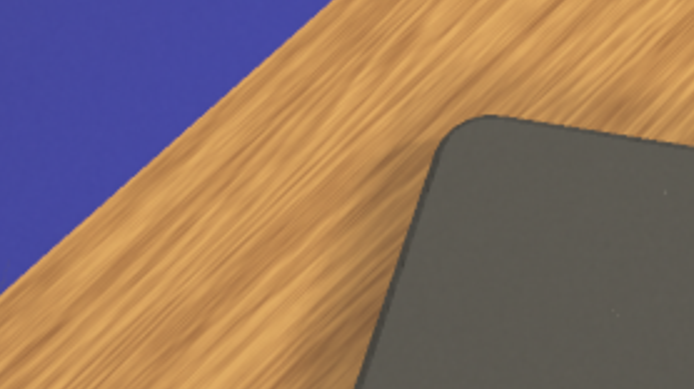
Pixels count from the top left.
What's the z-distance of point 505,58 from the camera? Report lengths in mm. 234mm
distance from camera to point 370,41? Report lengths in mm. 243mm
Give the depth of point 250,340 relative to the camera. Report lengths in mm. 216mm
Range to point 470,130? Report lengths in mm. 217mm
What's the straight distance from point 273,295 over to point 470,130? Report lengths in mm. 46mm
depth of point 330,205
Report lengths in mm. 226mm
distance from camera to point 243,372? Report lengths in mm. 213mm
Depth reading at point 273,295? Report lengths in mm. 219mm
